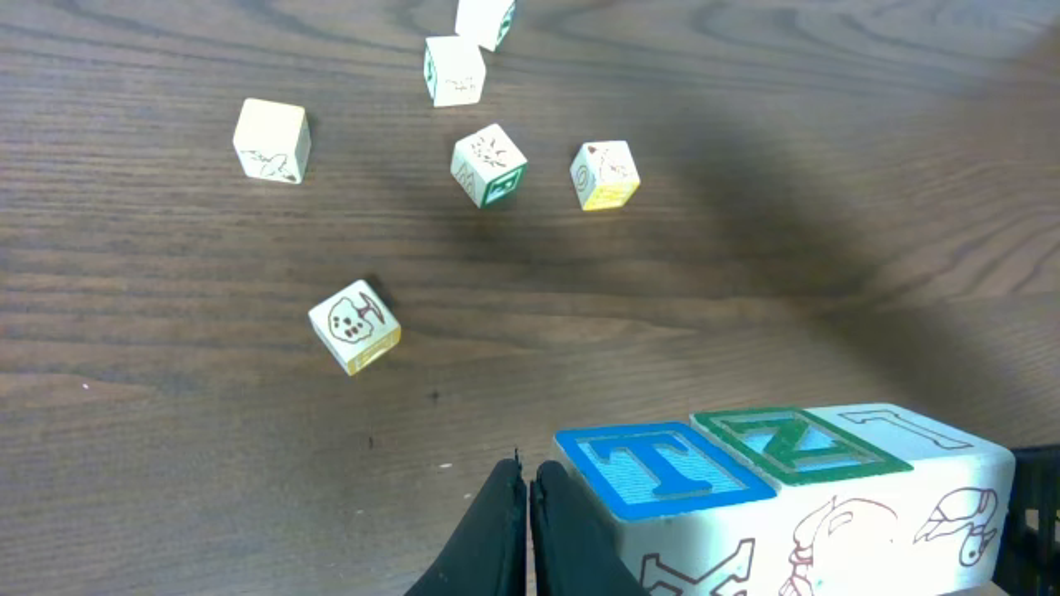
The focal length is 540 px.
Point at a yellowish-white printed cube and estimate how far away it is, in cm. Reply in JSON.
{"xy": [605, 176], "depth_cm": 31.5}
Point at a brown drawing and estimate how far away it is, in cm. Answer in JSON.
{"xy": [966, 510], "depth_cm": 10.2}
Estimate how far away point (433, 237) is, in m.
0.307
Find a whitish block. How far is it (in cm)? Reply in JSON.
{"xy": [270, 139], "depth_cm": 27.1}
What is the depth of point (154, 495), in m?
0.231
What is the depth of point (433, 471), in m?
0.262
